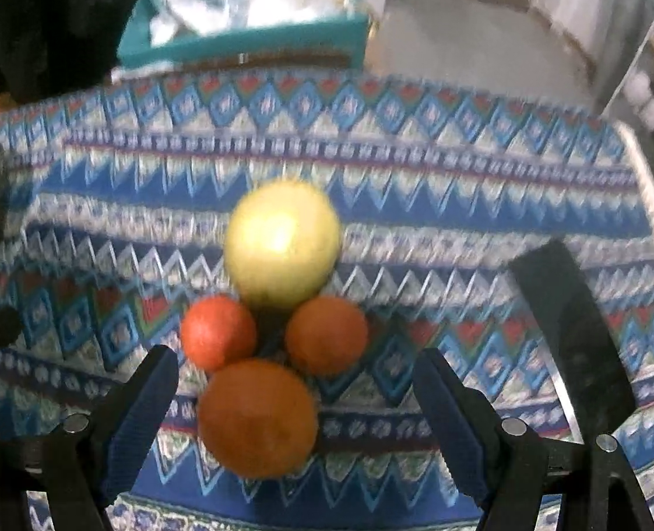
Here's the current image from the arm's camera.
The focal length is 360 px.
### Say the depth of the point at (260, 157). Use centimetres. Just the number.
27.8

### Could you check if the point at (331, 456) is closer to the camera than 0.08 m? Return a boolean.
False

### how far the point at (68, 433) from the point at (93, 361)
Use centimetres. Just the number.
17.1

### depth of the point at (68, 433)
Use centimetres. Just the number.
6.0

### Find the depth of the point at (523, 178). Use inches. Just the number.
11.1

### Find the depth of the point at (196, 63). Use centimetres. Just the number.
41.3

